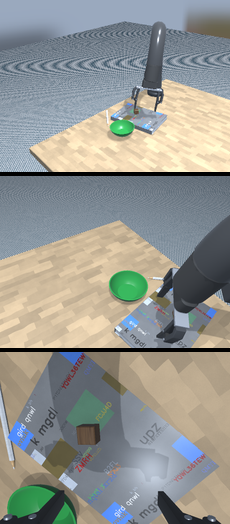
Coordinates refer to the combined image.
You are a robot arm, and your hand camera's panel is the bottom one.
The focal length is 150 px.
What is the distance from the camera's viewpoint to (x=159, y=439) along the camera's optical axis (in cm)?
16.6

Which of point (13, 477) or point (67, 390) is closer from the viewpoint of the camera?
point (67, 390)

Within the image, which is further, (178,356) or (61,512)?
(61,512)

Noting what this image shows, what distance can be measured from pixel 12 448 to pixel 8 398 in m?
0.073

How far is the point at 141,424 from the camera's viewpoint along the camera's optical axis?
0.542 ft

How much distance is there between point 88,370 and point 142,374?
0.202 ft

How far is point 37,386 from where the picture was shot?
6.99 inches

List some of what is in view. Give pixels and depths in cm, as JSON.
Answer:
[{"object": "bowl", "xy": [36, 500], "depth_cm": 24.1}, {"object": "pencil", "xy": [6, 430], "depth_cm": 21.8}, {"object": "block", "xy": [88, 434], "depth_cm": 15.8}, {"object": "book", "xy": [122, 449], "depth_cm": 17.7}]

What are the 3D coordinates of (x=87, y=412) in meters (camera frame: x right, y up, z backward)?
(-0.032, 0.029, -0.174)

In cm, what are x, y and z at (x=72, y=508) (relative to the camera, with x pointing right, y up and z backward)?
(-5.7, -9.4, -19.9)

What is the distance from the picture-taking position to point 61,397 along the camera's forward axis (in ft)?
0.575

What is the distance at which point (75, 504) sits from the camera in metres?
0.233

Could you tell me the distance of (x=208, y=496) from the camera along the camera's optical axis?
0.626 ft

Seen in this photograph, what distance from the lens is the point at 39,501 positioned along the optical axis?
9.46 inches

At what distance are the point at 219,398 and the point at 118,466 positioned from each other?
0.443 ft

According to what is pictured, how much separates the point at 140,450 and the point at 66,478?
106mm

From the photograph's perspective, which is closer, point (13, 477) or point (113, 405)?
point (113, 405)

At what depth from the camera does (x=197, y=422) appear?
0.565 ft
